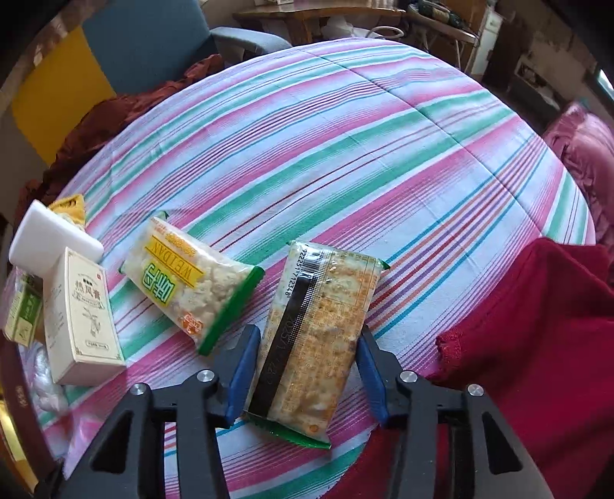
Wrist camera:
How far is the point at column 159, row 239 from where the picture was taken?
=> Approx. 140 millimetres
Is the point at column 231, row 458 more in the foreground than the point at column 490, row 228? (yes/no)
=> Yes
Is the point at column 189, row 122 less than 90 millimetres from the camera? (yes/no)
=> No
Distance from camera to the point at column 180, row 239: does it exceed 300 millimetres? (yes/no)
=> No
